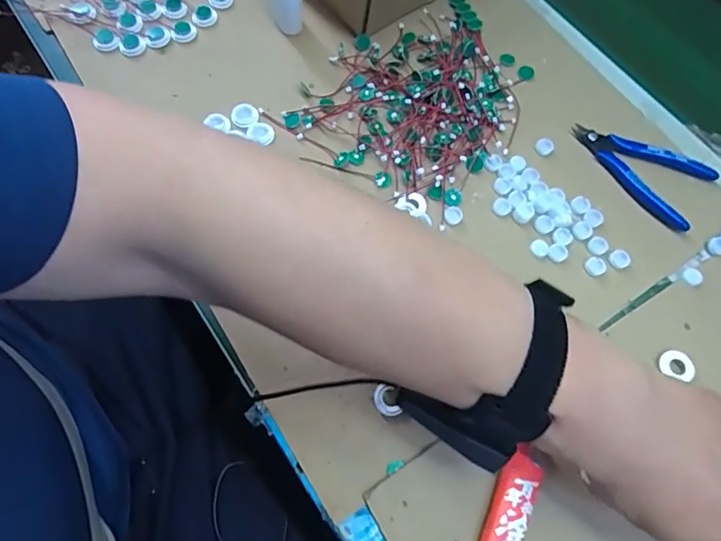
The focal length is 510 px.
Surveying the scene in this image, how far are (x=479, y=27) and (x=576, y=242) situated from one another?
22.8 cm

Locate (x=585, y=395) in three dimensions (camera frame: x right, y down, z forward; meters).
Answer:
(0.104, 0.057, 0.247)

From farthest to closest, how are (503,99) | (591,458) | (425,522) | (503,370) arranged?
(503,99) > (425,522) > (591,458) > (503,370)

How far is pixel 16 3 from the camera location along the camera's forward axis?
1.408ft

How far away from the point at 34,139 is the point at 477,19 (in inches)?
17.02

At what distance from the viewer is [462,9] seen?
48.8 cm

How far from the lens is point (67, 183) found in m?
0.174

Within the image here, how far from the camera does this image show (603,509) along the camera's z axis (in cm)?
35.3

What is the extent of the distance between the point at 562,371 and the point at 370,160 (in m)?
0.241

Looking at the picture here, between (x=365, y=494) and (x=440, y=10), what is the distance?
1.443 ft

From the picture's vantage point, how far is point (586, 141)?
0.450 metres

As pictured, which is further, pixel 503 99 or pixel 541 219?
pixel 503 99

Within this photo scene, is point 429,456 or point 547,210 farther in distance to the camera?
point 547,210

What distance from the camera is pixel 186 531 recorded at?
44.2cm

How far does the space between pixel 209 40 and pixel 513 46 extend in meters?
0.290

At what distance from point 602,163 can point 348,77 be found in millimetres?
233

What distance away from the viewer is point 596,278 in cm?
40.8

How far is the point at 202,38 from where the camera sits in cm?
45.9

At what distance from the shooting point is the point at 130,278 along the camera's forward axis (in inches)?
8.27

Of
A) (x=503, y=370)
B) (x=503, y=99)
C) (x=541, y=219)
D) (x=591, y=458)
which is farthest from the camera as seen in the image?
(x=503, y=99)

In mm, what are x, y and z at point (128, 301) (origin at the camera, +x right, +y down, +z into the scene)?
(-223, 28, 486)

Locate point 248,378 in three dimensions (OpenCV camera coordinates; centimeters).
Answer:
(-7.9, 7.4, 36.0)

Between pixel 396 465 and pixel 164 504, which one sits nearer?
pixel 396 465
